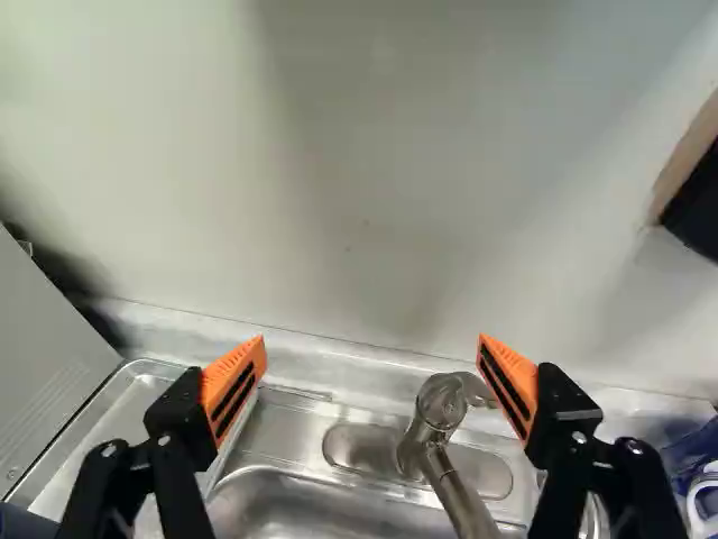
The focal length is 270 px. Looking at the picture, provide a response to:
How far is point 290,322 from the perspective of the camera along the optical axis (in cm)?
40.0

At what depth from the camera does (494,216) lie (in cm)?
24.4

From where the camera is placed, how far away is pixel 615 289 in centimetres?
27.1

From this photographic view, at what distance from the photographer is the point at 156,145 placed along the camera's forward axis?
0.834ft

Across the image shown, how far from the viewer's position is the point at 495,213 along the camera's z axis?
0.242 m

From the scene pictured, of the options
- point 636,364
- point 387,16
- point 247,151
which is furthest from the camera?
point 636,364

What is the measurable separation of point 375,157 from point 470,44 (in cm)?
9.7

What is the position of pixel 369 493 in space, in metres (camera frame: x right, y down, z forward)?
(0.001, 0.280, 0.351)

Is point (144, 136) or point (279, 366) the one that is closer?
point (144, 136)

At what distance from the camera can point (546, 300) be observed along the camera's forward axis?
11.61 inches

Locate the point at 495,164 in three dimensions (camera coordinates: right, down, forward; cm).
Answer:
(10.2, -9.4, 21.6)

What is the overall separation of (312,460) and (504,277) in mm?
347

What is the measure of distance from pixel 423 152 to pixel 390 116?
0.038m

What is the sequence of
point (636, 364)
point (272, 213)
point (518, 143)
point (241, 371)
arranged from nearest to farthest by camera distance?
point (241, 371) → point (518, 143) → point (272, 213) → point (636, 364)

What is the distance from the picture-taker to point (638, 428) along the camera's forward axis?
375mm

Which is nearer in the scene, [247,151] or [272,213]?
[247,151]

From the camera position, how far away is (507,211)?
0.239 m

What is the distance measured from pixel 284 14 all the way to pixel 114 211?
303mm

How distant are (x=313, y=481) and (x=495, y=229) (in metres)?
0.386

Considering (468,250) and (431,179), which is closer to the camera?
(431,179)

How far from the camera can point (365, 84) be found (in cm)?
19.6

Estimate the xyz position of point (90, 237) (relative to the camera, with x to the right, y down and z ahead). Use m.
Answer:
(-0.378, -0.059, 0.356)

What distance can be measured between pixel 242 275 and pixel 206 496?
0.286 m
